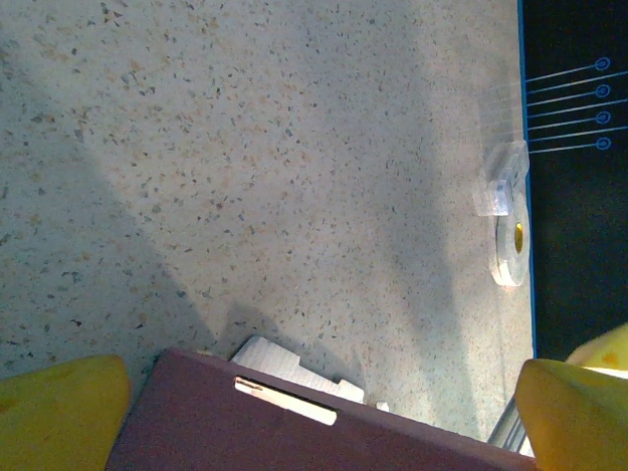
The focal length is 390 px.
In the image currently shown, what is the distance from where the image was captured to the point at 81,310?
0.13m

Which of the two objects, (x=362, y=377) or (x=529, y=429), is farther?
(x=362, y=377)

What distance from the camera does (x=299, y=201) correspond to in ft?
0.69

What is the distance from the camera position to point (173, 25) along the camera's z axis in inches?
6.09

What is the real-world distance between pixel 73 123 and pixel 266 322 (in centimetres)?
11.7

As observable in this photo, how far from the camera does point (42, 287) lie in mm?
122

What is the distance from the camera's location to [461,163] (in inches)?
15.15

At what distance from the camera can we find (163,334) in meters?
0.15

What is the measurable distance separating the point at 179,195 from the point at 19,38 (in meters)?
0.07

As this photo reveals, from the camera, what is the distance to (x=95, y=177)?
0.13 m

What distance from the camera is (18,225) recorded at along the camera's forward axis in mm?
117

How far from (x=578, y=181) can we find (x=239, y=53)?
60.0 centimetres

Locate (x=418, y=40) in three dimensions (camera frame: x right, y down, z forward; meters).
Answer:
(0.085, -0.158, 0.315)

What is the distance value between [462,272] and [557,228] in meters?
0.34

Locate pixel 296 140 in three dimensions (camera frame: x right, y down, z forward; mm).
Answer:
(-9, -51, 208)

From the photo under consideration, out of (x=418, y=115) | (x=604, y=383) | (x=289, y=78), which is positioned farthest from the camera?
(x=418, y=115)

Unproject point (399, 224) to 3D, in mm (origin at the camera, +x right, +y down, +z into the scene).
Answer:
(63, -8, 291)

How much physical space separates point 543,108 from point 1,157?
68.7cm

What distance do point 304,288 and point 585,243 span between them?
0.57 meters

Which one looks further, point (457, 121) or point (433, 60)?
point (457, 121)

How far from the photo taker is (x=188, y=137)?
16.0 cm

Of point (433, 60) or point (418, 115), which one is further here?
point (433, 60)

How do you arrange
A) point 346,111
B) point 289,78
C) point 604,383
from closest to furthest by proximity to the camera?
point 604,383
point 289,78
point 346,111
